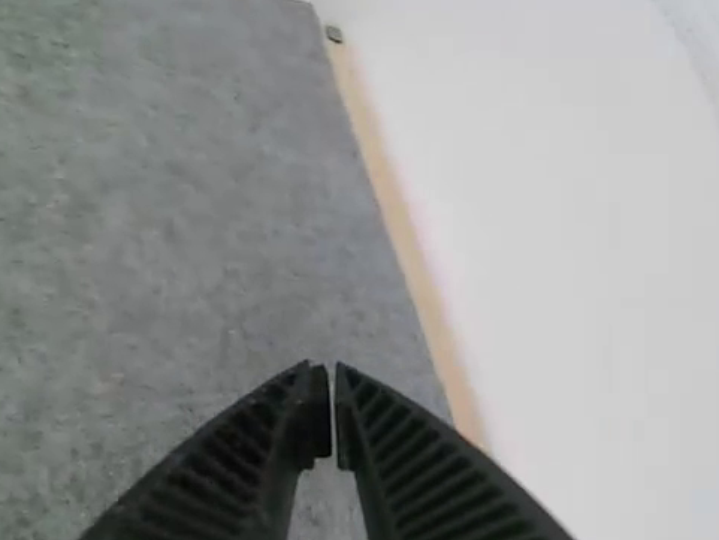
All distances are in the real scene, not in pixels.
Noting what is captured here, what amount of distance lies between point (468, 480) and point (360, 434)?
0.068 ft

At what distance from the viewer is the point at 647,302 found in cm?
38.5

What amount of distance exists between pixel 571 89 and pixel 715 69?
83mm

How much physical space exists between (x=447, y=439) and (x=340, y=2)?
0.514 m

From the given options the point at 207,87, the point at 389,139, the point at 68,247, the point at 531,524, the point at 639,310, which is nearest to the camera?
the point at 531,524

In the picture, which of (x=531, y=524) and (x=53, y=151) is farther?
(x=53, y=151)

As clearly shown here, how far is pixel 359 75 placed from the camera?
546mm

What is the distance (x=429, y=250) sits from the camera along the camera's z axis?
0.498 metres

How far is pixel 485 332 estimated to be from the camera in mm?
466

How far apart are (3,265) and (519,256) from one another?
298 mm

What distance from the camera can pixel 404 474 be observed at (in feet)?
0.324

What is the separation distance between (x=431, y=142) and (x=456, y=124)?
0.083 ft

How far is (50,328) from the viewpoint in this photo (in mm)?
316

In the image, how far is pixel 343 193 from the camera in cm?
47.9

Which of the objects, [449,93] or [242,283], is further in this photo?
[449,93]

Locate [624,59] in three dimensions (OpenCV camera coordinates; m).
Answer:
(0.154, -0.122, 0.398)

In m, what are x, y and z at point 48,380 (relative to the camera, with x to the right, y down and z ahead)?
(-0.139, 0.049, 0.306)

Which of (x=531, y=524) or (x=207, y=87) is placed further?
(x=207, y=87)

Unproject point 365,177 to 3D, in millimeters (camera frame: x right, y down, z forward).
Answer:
(4, -68, 501)

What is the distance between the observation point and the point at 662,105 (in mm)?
381

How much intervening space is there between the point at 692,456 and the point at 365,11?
1.312ft

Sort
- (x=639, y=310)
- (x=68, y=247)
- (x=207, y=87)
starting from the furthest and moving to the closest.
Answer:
(x=207, y=87), (x=639, y=310), (x=68, y=247)

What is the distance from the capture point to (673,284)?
37.5cm
